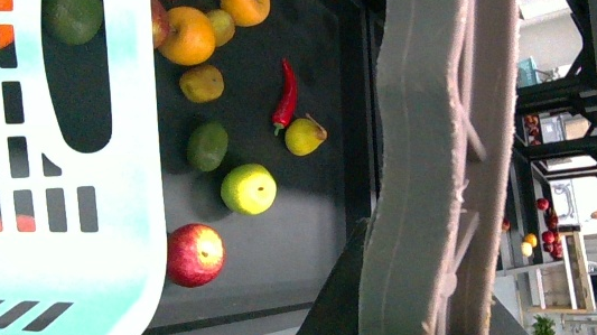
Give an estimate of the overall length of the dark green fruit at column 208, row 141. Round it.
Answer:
0.07 m
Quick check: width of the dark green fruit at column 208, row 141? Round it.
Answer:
0.05 m
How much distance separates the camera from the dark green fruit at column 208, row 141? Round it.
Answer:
0.62 m
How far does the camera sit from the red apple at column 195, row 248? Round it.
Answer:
0.56 m
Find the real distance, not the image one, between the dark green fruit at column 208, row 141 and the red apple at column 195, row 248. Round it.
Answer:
0.15 m
